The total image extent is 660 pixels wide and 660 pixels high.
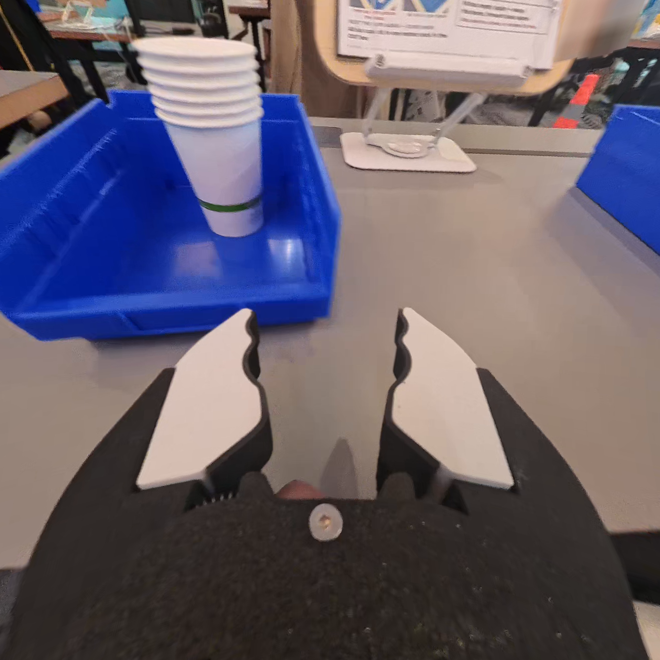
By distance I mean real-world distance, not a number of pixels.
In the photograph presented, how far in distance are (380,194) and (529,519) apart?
43.0cm

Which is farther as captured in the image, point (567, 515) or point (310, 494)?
point (310, 494)

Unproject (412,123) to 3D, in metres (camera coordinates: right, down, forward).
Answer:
(0.188, -0.472, 0.632)

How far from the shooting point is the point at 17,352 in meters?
0.213

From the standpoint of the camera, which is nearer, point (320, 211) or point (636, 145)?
point (320, 211)

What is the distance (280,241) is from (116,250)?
162 millimetres

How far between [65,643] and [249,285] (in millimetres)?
253

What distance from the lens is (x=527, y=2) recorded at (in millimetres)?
339

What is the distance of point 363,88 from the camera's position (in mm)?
1425

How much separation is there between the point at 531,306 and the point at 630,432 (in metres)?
0.124

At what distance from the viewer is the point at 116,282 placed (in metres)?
0.264

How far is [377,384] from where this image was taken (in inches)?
8.42

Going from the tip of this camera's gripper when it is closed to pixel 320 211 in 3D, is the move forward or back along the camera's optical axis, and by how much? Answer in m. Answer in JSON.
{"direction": "forward", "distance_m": 0.067}

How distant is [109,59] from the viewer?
180.3 cm

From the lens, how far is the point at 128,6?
88.3 cm

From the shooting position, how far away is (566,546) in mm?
49

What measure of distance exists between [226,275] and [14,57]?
1262 millimetres

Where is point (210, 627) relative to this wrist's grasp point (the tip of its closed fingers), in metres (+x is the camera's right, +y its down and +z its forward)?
(-0.015, 0.051, -0.105)

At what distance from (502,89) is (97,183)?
1.641ft

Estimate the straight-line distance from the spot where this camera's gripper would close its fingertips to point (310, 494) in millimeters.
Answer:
108

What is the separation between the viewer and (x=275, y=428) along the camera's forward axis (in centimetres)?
18.9

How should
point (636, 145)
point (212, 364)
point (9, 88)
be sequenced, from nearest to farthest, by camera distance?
1. point (212, 364)
2. point (636, 145)
3. point (9, 88)

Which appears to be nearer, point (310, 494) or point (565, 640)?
point (565, 640)

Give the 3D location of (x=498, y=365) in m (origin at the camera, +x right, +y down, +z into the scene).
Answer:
(0.140, 0.029, 0.230)

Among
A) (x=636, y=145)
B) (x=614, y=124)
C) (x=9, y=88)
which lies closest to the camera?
(x=636, y=145)

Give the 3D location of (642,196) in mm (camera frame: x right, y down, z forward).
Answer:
(399, -170, 354)

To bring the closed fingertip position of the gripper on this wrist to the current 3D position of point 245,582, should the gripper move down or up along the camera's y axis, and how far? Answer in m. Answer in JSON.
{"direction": "down", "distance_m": 0.048}
